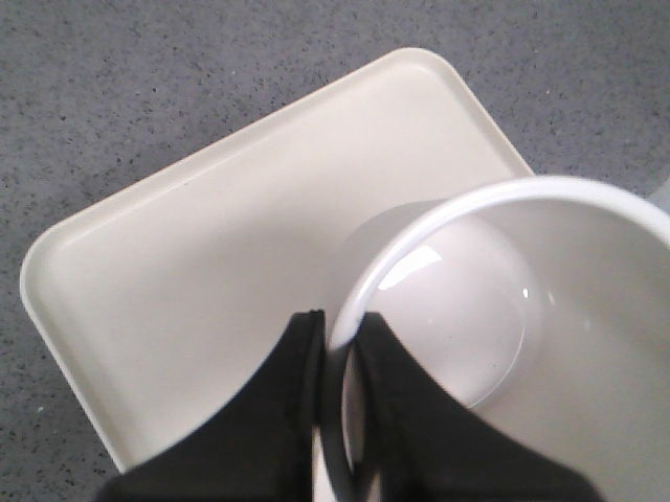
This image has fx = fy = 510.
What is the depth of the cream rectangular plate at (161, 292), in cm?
32.1
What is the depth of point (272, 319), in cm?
30.5
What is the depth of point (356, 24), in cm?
38.0
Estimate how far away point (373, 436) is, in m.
0.09
